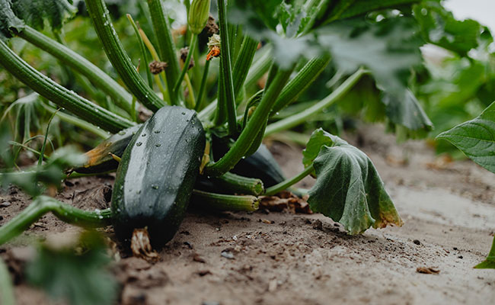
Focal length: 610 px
Pixel column 162, row 148 from the green leaf located at column 348, row 186, distance?

19.1 centimetres

Give the 3D distance separating the zucchini located at column 158, row 174 and the plant stem located at column 78, row 66.

24.7 centimetres

Nearer to camera: the green leaf located at column 348, row 186, or the plant stem located at column 78, row 66?

the green leaf

What's the camera depth reading for the zucchini located at column 158, row 174?

57.1 centimetres

Checking: how far is pixel column 92, row 247 from pixel column 1, row 25?

30.9 centimetres

